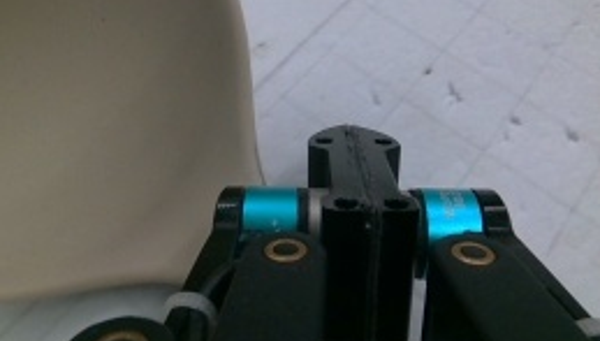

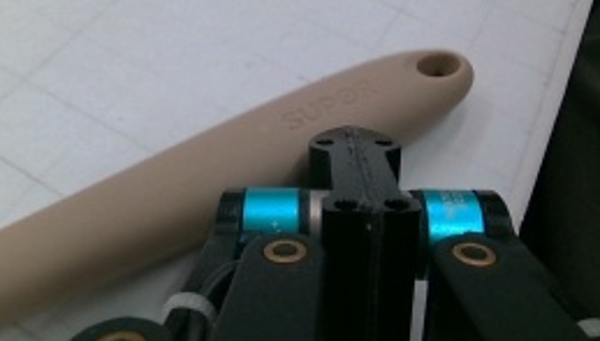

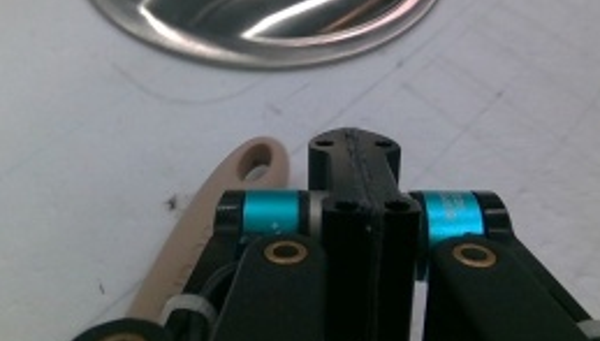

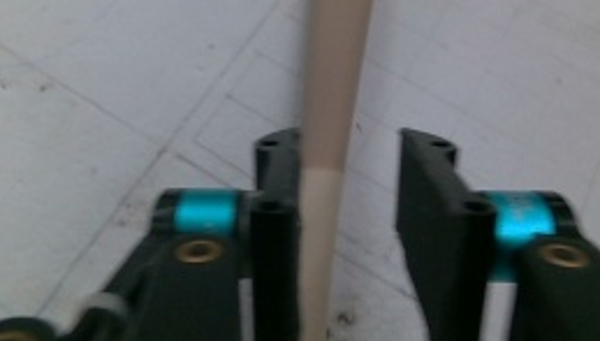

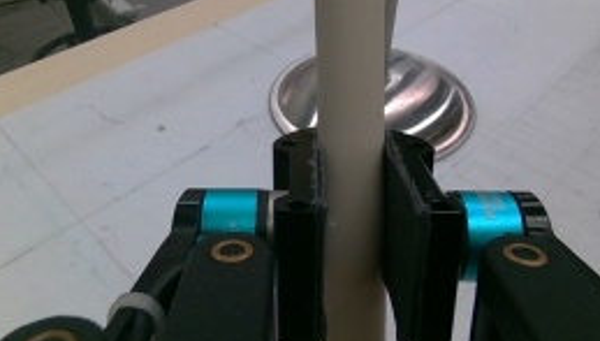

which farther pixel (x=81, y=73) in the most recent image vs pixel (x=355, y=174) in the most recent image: pixel (x=81, y=73) in the most recent image
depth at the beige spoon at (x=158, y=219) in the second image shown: 8.7 centimeters
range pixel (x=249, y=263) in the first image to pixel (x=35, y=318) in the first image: 5.4 centimeters
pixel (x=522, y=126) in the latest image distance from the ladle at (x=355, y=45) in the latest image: 30.0 centimeters
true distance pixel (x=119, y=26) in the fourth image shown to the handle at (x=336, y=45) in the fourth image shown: 7.8 centimeters
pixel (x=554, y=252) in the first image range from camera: 11.2 centimeters
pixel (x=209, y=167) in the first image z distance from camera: 9.8 centimeters
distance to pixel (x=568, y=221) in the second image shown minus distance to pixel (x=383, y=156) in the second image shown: 10.9 centimeters
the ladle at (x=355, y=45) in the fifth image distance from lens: 8.9 centimeters
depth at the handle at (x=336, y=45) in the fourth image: 17.0 centimeters
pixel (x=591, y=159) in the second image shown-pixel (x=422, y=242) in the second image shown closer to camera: pixel (x=422, y=242) in the second image shown
